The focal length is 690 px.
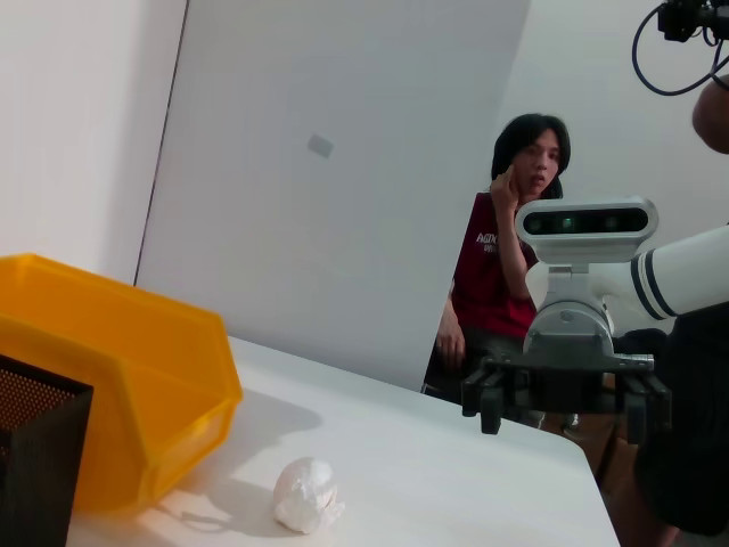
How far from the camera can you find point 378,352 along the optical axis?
0.899 m

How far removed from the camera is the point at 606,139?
284.5 cm

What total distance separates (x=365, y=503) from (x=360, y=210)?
0.402 metres

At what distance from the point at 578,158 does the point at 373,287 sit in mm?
2237

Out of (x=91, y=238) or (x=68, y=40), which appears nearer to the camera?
(x=68, y=40)

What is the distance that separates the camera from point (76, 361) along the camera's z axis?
43.4 cm

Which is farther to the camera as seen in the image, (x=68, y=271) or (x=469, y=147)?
(x=469, y=147)

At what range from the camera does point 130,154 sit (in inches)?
32.39

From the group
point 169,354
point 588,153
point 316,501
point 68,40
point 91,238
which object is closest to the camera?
point 316,501

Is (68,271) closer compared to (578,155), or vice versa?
(68,271)

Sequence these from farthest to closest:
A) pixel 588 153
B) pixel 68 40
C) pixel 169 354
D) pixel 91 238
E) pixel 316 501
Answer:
pixel 588 153, pixel 91 238, pixel 68 40, pixel 169 354, pixel 316 501

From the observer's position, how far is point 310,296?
35.37 inches

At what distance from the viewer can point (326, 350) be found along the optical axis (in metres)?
0.908

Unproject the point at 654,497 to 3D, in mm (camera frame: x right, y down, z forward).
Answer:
(539, 400, 1269)

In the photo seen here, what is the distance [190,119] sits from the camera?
2.882ft

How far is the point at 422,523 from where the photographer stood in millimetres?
563

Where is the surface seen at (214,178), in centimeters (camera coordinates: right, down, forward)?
(-18.2, -12.6, 88.9)

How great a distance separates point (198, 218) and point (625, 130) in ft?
7.788

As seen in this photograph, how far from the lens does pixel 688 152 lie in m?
2.817

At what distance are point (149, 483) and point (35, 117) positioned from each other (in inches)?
14.70

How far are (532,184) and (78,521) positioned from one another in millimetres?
1748

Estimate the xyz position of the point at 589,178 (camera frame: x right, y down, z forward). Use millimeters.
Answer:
(961, -407, 2887)

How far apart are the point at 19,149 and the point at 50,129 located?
4.5cm
